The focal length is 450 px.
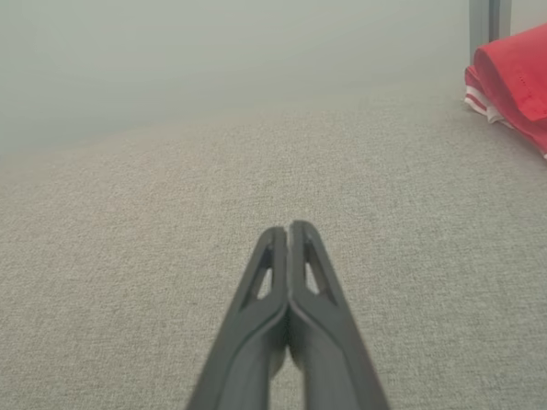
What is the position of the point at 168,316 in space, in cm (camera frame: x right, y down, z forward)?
(-5.8, 6.2, 25.6)

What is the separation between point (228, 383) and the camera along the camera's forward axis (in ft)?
0.224

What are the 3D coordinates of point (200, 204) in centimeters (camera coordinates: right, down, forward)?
(-5.4, 0.0, 34.2)

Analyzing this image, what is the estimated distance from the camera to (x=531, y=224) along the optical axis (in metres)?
0.249

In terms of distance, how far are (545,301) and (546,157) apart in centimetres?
11.5

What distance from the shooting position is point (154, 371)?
23.1cm

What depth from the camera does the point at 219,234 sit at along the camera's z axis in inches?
12.04

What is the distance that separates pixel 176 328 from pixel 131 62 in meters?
0.677

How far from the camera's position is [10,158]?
576mm

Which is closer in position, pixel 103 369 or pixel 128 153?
pixel 103 369

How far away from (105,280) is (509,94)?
29.9 cm

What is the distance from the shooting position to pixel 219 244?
29.6 cm

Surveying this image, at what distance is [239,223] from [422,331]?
0.142 metres

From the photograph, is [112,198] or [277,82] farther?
[277,82]

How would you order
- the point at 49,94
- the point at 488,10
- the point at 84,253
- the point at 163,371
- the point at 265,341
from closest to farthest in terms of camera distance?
1. the point at 265,341
2. the point at 163,371
3. the point at 84,253
4. the point at 488,10
5. the point at 49,94

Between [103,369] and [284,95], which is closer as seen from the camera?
[103,369]

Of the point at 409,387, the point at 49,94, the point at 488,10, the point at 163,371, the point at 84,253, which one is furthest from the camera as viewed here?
the point at 49,94

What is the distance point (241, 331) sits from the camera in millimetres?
78

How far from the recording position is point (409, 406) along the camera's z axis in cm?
19.0

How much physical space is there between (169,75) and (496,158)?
64.4cm

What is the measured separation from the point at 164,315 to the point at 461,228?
17.5 cm

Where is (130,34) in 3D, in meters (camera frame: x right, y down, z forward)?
(-0.247, -0.294, 0.784)

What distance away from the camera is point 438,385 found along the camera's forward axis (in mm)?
193
